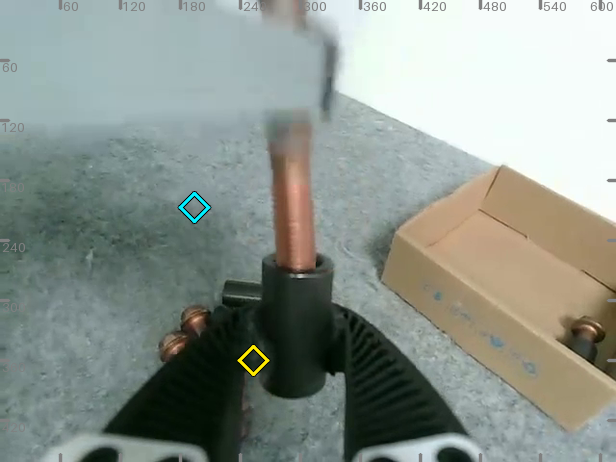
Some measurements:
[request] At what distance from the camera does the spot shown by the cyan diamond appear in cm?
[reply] 36.6 centimetres
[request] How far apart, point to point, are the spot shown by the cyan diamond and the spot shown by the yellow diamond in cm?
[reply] 28.3 centimetres
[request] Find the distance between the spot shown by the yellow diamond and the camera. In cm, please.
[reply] 10.2 centimetres
